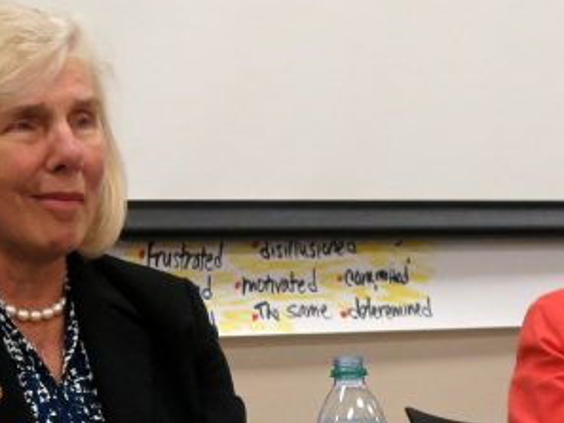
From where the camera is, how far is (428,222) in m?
3.58

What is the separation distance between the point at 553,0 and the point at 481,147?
0.33m

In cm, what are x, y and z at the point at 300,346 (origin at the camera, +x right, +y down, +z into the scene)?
(3, 23, 356)

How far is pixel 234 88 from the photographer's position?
347 cm

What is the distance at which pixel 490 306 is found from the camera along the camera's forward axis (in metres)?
3.67

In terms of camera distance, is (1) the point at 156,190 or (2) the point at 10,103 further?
(1) the point at 156,190

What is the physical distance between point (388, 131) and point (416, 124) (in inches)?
2.5

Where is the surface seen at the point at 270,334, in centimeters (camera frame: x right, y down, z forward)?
(-2, 21, 349)

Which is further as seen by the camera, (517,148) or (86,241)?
(517,148)

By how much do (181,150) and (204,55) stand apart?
0.17 m

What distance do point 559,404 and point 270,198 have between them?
3.11ft

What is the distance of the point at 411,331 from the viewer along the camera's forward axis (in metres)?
3.62

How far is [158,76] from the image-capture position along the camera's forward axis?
3408mm

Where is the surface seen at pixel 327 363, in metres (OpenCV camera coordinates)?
(0.08, 0.27, 3.58)

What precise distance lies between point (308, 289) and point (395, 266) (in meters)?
0.17

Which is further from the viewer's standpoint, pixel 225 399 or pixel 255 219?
pixel 255 219

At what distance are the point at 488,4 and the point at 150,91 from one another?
0.71 m

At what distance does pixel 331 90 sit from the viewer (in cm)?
357

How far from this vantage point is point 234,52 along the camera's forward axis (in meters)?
3.48

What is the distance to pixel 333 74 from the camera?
357cm

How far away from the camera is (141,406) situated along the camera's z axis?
8.20 feet
